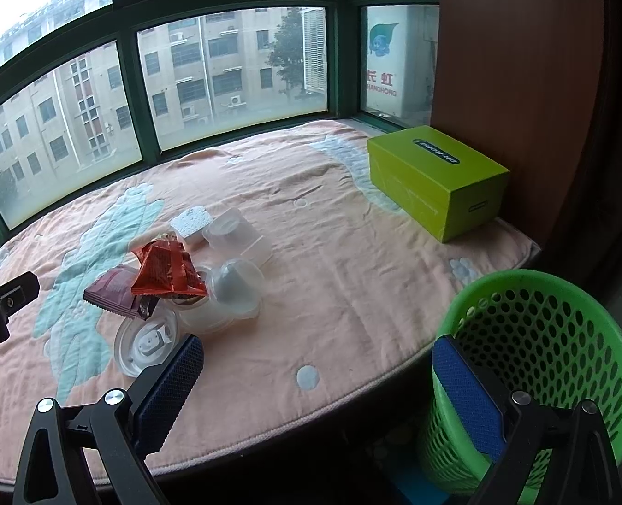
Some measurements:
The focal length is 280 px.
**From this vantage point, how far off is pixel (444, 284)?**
31.2 cm, roughly.

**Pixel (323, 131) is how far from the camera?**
Looks like 75.4 cm.

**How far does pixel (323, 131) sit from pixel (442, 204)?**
About 52.1 cm apart.

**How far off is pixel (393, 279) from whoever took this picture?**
I'd say 32.8 cm.

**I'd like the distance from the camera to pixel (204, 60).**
Estimated at 61.0 cm.

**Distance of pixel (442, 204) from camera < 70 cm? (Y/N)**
Y

